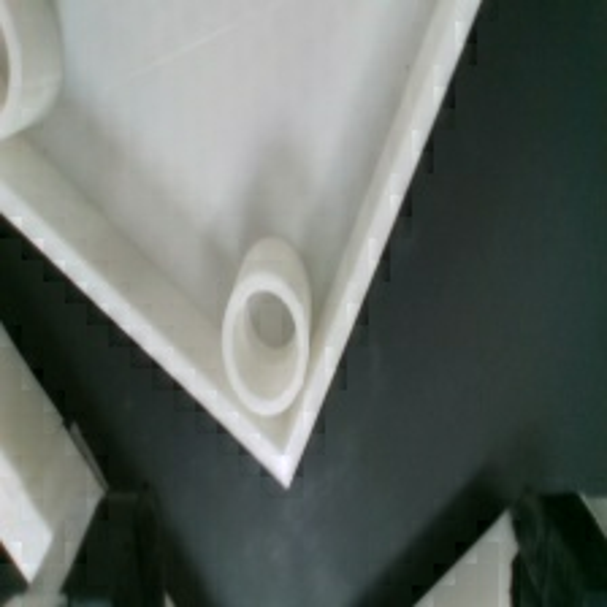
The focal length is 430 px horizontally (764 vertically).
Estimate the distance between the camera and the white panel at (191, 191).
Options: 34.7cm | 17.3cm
17.3cm
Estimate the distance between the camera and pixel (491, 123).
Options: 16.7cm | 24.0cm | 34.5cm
16.7cm
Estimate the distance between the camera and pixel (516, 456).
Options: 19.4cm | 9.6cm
19.4cm
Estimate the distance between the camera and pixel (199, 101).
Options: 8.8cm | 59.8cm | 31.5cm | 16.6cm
16.6cm
